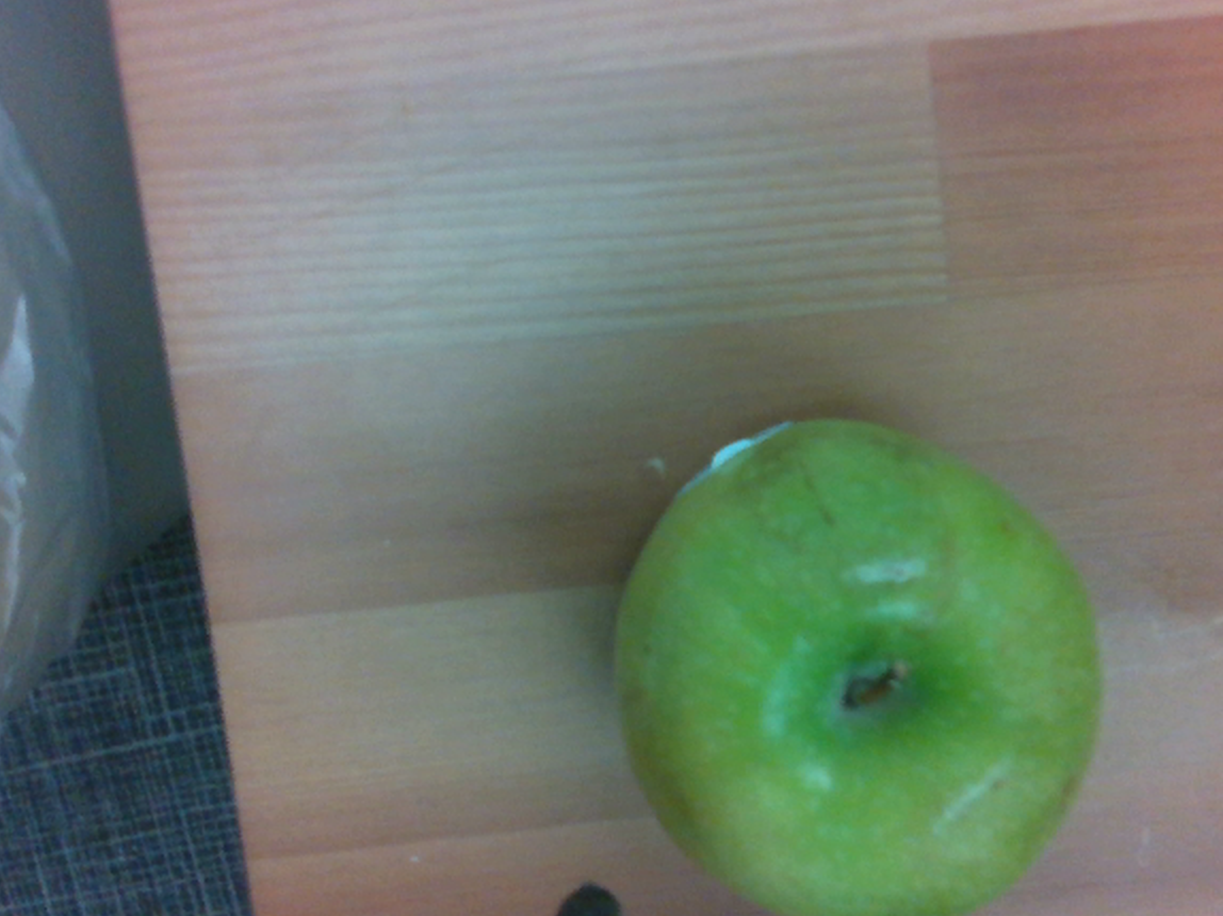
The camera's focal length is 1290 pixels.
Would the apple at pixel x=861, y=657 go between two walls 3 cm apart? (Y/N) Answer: N
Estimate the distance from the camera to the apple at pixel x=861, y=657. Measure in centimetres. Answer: ~17 cm
